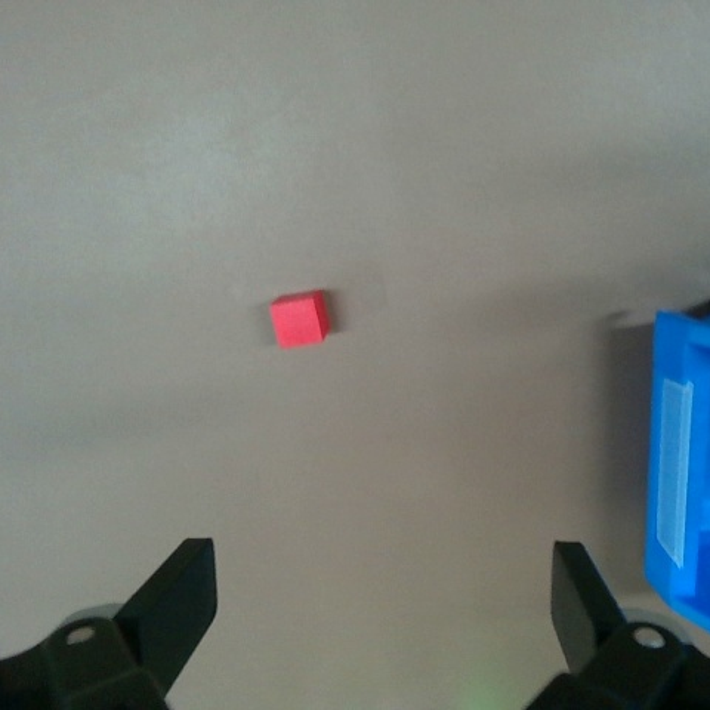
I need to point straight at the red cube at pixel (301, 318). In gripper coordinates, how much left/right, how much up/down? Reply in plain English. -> To line the gripper up with the red cube at pixel (301, 318) in its own frame, it should move 8.0 cm left and 7.0 cm up.
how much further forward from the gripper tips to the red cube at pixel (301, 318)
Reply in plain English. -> Projected onto the approach axis, the distance from the fingertips to the red cube at pixel (301, 318) comes to 28.4 cm.
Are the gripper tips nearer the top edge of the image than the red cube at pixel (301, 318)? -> No.
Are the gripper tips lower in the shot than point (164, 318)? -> Yes.
